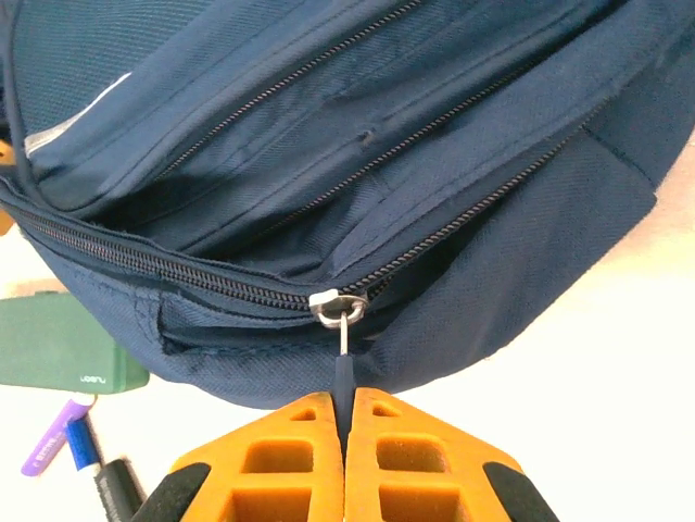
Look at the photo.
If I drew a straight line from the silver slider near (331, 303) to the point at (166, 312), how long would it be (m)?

0.052 meters.

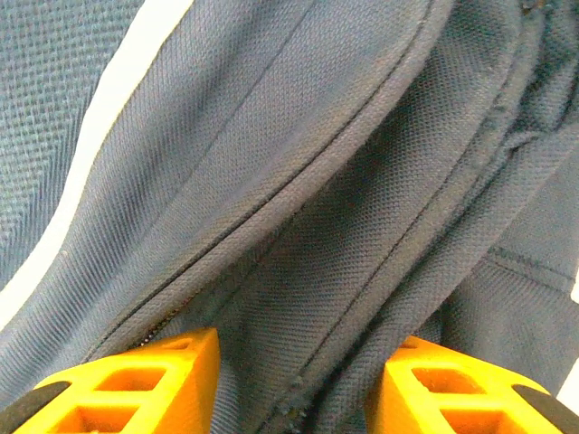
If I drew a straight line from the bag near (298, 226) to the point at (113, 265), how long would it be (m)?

0.045 meters.

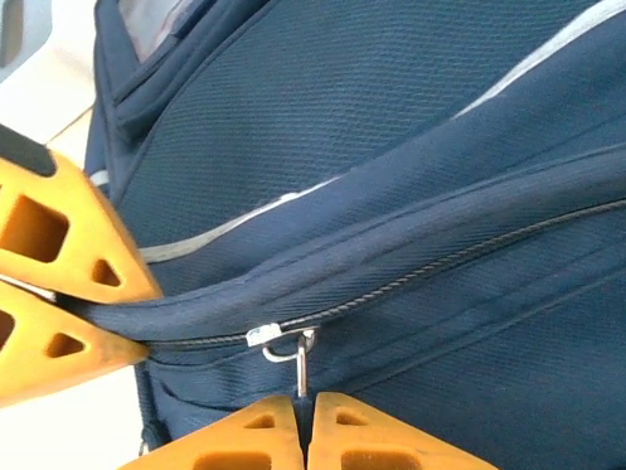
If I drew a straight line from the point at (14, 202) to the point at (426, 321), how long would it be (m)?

0.082 meters.

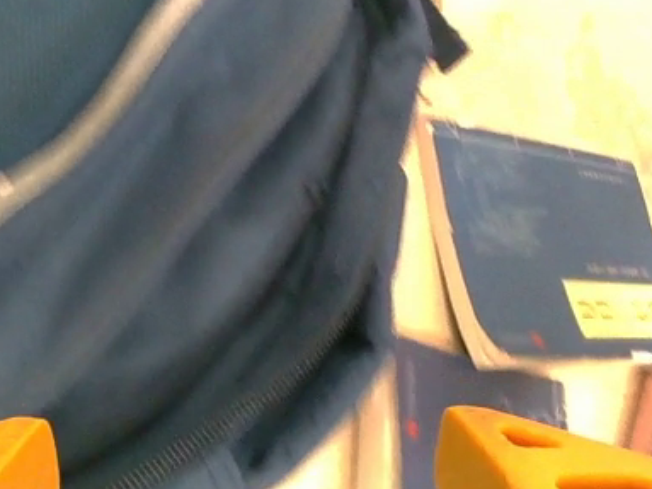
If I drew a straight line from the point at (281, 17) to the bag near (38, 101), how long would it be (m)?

0.093 meters.

